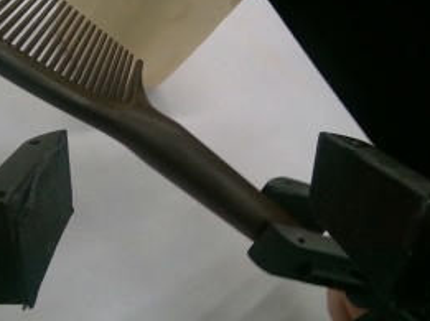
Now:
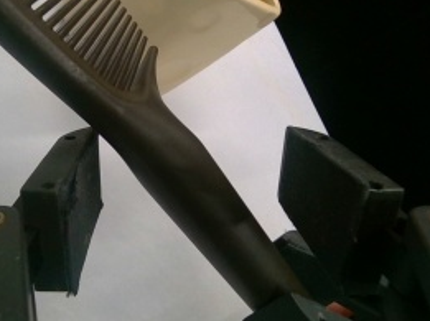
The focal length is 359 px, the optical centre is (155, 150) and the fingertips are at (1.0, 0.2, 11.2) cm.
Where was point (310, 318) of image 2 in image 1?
[287, 237]
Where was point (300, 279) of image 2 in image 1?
[289, 212]
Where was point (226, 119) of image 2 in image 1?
[226, 97]
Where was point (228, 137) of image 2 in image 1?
[230, 114]
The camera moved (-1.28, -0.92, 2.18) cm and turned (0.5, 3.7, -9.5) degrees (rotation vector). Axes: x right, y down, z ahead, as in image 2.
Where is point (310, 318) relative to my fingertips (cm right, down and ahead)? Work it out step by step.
Same point in image 1: (287, 237)
Lens distortion: small
Corrected for the turn = (287, 237) rotated by (-0.5, -3.7, 9.5) degrees = (246, 257)
Disparity in x = 246 - 310 = -64 px
Pixels from centre = 246 - 155 = 91 px
Depth = (focal length * move right - pixels from centre * move ahead) / disparity = (359 * (-1.28) - 91 * 2.18) / (-64) = (-459.52 - 198.38) / (-64) = -657.9 / (-64) = 10.3 cm
Right of the camera = (x - centre x) * depth / focal length = (310 - 155) * 10.3 / 359 = 4.4 cm
Down from the camera = (y - centre y) * depth / focal length = (318 - 150) * 10.3 / 359 = 4.8 cm
From the fingertips = (right, down, depth) - fingertips = (4.4, 4.8, 10.3) - (1.0, 0.2, 11.2) = (3.4, 4.6, -0.9) cm
Would closing now pinch that exact spot? no
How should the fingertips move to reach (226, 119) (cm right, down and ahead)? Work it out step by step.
Same point in image 1: (226, 97)
Lens distortion: small
Corrected for the turn = (226, 97) rotated by (-0.5, -3.7, 9.5) degrees = (210, 111)
Disparity in x = 210 - 226 = -16 px
Pixels from centre = 210 - 155 = 55 px
Depth = (focal length * move right - pixels from centre * move ahead) / disparity = (359 * (-1.28) - 55 * 2.18) / (-16) = (-459.52 - 119.9) / (-16) = -579.42 / (-16) = 36.2 cm
Right of the camera = (x - centre x) * depth / focal length = (226 - 155) * 36.2 / 359 = 7.2 cm
Down from the camera = (y - centre y) * depth / focal length = (119 - 150) * 36.2 / 359 = -3.1 cm
From the fingertips = (right, down, depth) - fingertips = (7.2, -3.1, 36.2) - (1.0, 0.2, 11.2) = (6.2, -3.3, 25.0) cm
Would closing now pinch that exact spot? no
